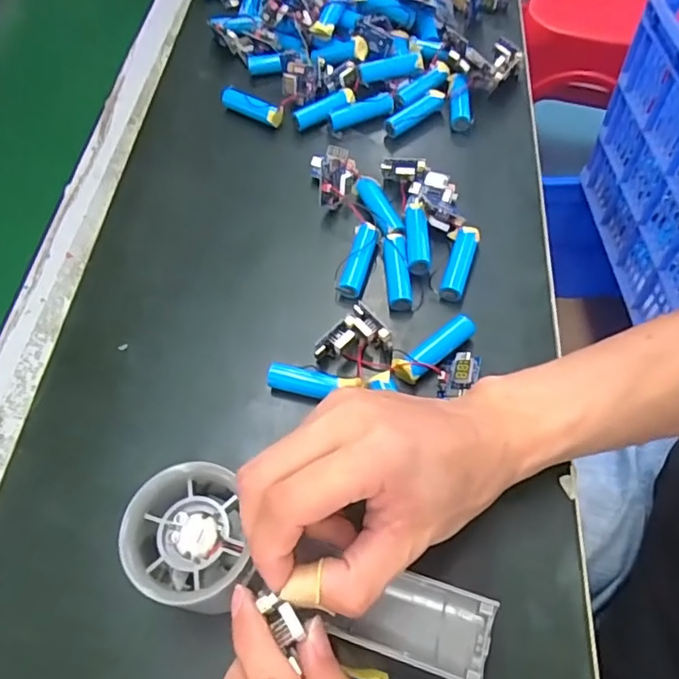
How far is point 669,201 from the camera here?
69.1 cm

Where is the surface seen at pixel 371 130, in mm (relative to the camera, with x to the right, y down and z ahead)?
(24, -159, 434)

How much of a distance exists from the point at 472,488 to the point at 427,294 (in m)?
0.154

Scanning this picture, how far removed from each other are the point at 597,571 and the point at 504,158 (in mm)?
313

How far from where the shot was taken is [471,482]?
0.235 m

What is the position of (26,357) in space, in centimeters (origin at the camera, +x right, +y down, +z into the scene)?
(-19.2, 1.1, 35.0)

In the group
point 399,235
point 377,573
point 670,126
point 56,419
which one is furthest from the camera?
point 670,126

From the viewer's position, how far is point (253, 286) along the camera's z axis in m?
0.375

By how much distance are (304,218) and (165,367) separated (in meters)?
0.141

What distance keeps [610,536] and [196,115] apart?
45.8 centimetres

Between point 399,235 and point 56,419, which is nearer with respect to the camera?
point 56,419

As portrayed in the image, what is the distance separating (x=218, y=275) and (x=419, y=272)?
0.440 ft

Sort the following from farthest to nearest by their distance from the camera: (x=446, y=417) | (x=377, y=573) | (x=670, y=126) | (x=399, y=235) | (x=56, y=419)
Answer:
(x=670, y=126), (x=399, y=235), (x=56, y=419), (x=446, y=417), (x=377, y=573)

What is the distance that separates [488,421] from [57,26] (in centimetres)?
106.9

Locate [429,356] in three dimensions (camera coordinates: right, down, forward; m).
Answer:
(0.051, 0.010, 0.321)

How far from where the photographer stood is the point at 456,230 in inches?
14.64

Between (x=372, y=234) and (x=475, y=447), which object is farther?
(x=372, y=234)

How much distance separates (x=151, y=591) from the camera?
0.753 feet

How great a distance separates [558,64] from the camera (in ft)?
3.158

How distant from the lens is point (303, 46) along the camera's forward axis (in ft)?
1.511

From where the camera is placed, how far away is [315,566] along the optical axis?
220mm

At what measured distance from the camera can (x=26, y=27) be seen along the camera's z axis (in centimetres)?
104.2
